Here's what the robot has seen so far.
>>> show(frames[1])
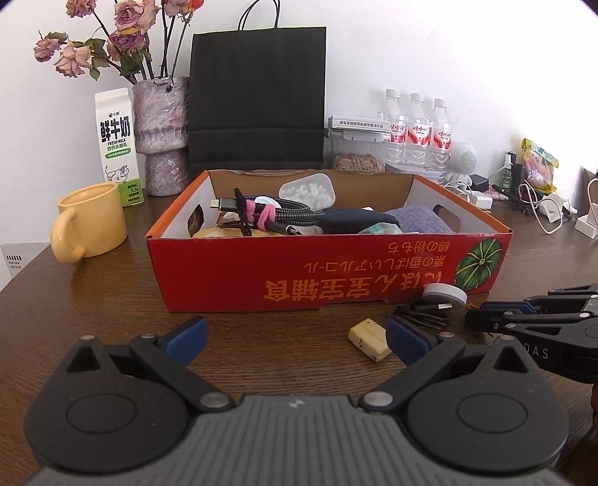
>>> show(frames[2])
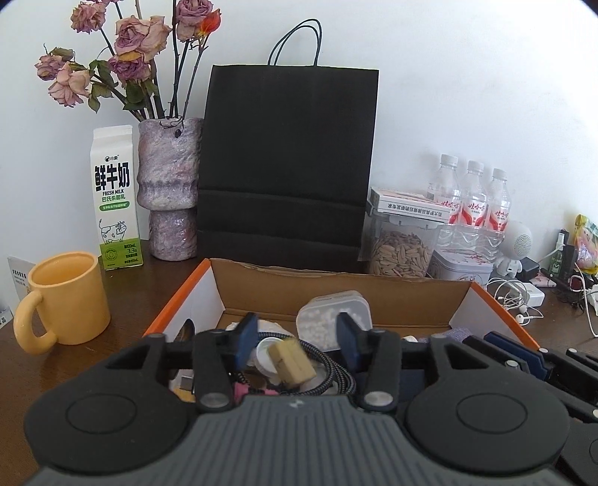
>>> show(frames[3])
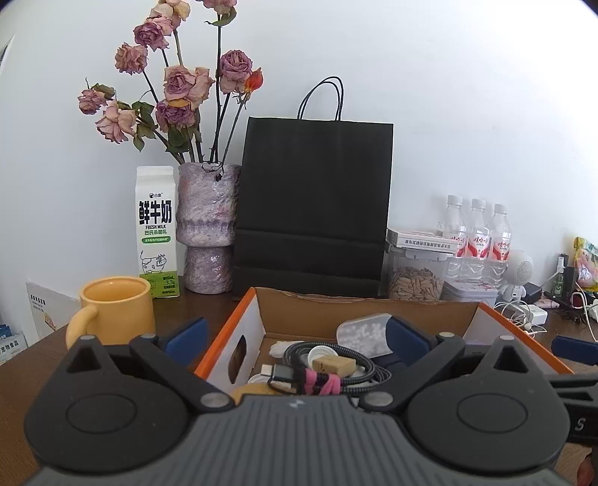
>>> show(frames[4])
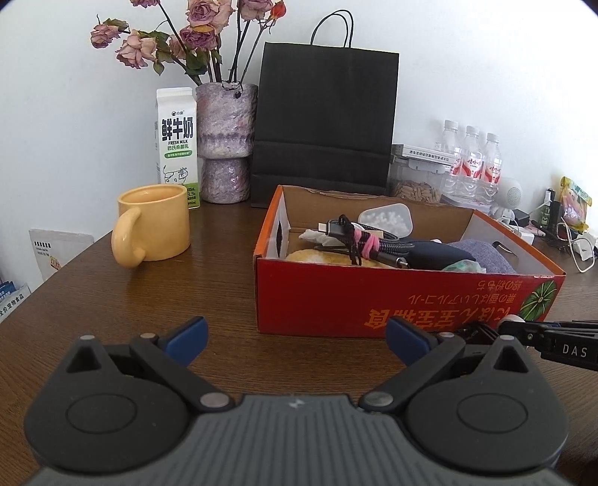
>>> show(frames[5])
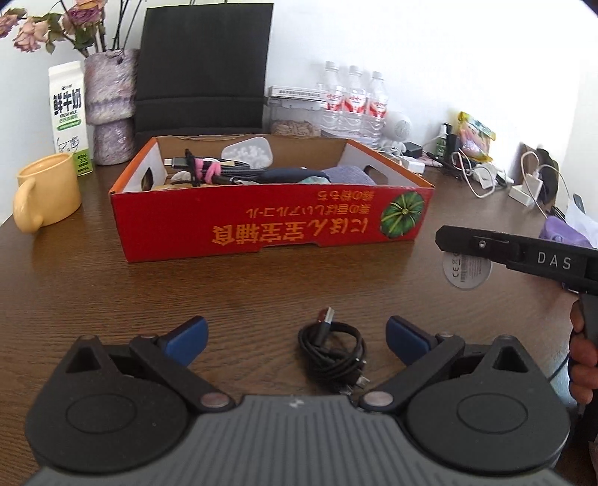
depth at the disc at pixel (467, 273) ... 17.6 cm.
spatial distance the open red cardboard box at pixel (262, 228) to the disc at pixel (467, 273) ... 17.7 cm.
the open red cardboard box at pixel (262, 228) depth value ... 25.1 cm.
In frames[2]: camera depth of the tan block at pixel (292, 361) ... 16.6 cm.
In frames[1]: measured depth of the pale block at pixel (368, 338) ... 18.5 cm.
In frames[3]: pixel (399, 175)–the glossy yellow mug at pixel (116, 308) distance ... 54.2 cm.
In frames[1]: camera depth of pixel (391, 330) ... 12.6 cm.
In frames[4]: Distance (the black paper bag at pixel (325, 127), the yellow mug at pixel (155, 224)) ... 34.1 cm.
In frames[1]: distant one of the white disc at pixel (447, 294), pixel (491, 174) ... Pixel (491, 174).
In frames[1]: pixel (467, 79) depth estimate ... 52.0 cm.
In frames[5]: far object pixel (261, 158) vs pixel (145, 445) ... Pixel (261, 158).
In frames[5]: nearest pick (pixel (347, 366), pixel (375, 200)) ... Pixel (347, 366).
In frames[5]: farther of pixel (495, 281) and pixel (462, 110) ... Pixel (462, 110).
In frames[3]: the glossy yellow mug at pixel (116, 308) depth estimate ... 25.2 cm.
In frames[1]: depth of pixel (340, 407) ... 5.6 cm.
